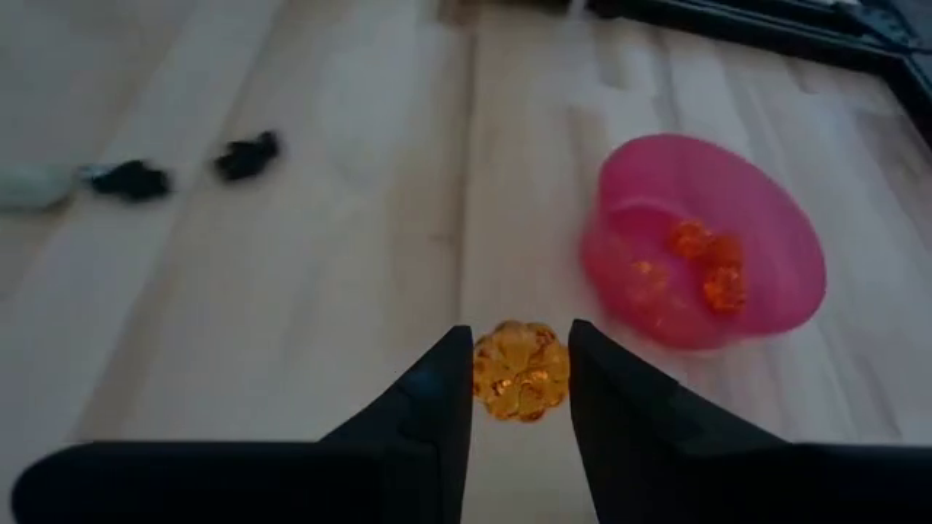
Straight-line distance, the pink bowl at column 674, row 181 to the little orange glittery trinket at column 519, row 357: 20.6 cm.
The pink bowl measures 11.1 cm across.
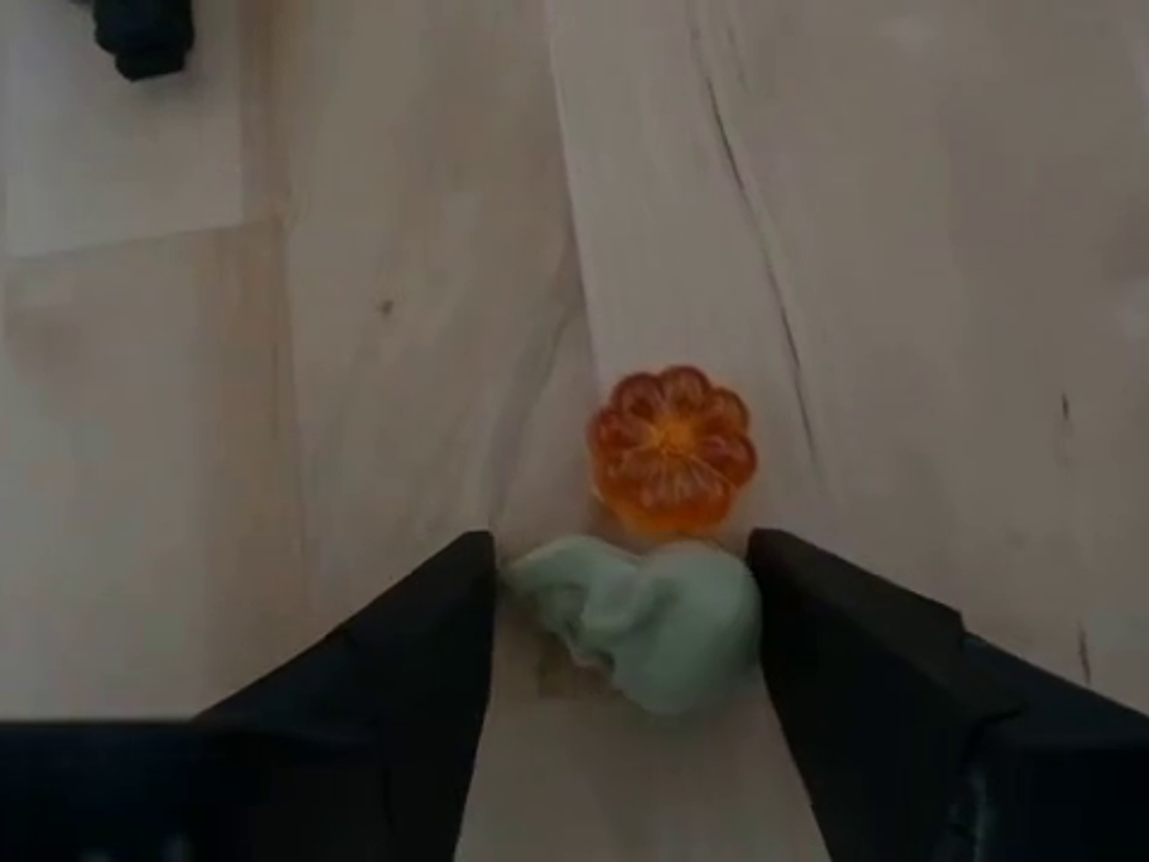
The translucent orange plastic pumpkin measures 2.2 cm across.
